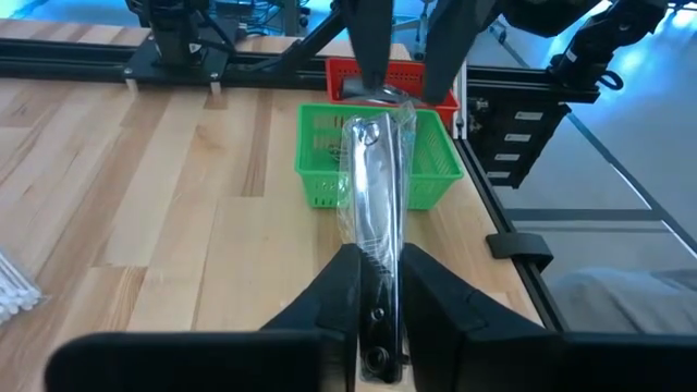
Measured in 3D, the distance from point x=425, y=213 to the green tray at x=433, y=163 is 5.4 cm.
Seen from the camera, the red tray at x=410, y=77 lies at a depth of 49.1 cm.
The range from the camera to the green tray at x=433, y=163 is 37.0 cm.
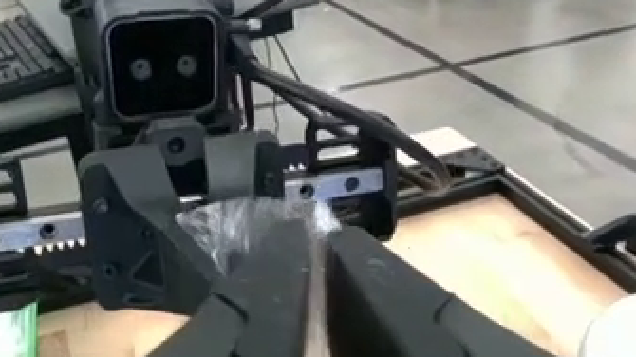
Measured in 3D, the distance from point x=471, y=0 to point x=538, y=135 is 225.2 cm.
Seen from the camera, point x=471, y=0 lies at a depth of 475.4 cm.
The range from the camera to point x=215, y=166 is 21.9 cm.
